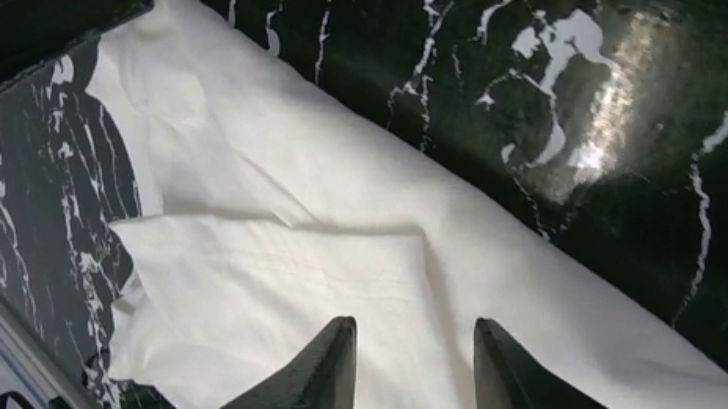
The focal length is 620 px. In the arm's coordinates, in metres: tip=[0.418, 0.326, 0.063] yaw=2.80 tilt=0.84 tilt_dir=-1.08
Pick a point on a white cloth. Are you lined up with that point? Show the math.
White cloth: at (294, 218)
Where the gripper would land if lowered vertically: (491, 285)
Gap right in the picture ~ -0.086 m
Gap up in the picture ~ 0.003 m
Picture right, in the arm's axes = (cos(yaw), sin(yaw)) = (cos(2.80), sin(2.80)) = (-0.942, 0.335)
Picture up, in the arm's axes = (-sin(yaw), cos(yaw)) = (-0.335, -0.942)
Move = gap right * picture right + gap up * picture up = -0.086 * (-0.942, 0.335) + 0.003 * (-0.335, -0.942) = (0.080, -0.032) m
New position = tip + move = (0.418, 0.326) + (0.080, -0.032) = (0.498, 0.294) m
Length of the move = sqrt(0.080**2 + (-0.032)**2) = 0.086 m
Lined up (within 0.02 m)? 0.086 >= 0.02, so no
